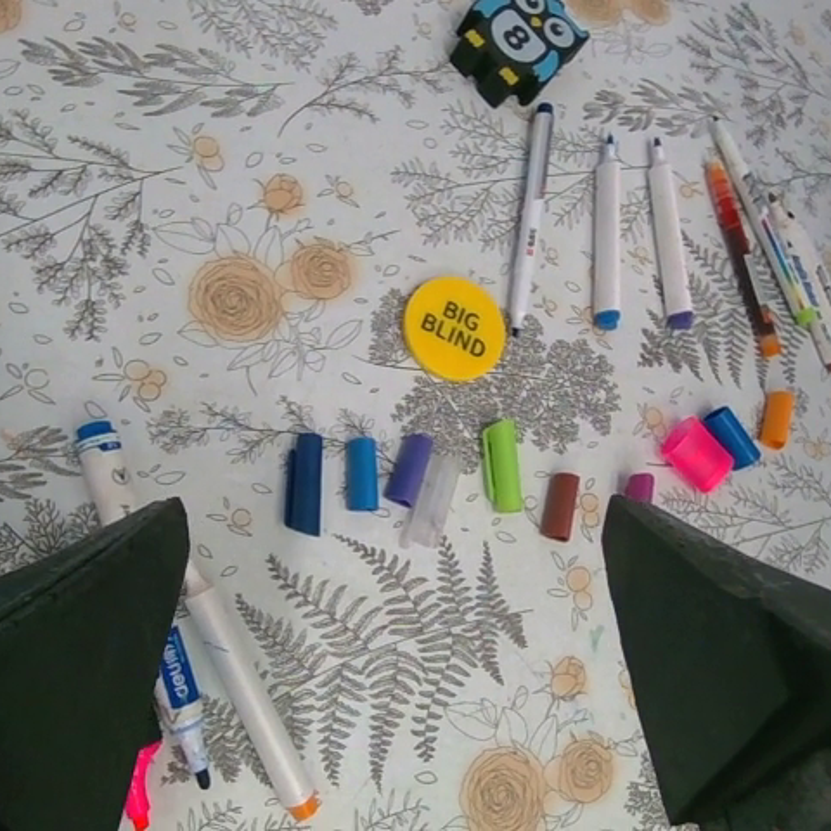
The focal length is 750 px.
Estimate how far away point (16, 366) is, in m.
0.28
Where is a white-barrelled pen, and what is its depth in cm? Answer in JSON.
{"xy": [662, 180], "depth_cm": 40.2}
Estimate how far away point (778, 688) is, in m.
0.08
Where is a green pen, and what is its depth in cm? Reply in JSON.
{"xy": [499, 437], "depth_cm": 33.5}
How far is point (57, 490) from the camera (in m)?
0.28
